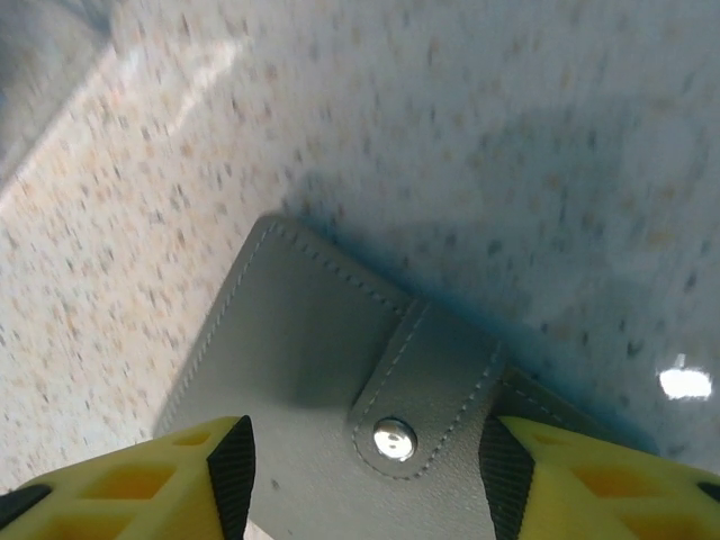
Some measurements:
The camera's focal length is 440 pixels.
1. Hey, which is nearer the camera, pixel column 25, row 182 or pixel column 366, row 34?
pixel column 366, row 34
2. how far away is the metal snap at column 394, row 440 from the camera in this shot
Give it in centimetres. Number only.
9.5
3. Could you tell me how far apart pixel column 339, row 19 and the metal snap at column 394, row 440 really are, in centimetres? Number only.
9.1
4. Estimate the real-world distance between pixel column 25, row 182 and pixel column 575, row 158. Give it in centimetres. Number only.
15.8
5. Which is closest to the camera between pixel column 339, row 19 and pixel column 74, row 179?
pixel column 339, row 19
